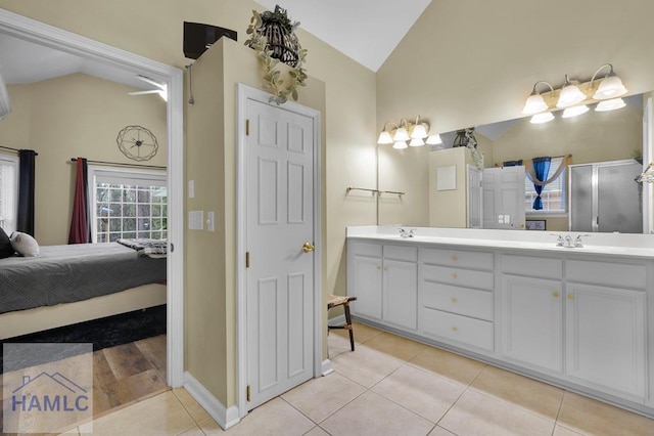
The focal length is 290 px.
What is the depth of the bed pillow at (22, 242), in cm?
299.2
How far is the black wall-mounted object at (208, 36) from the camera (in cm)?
188.7
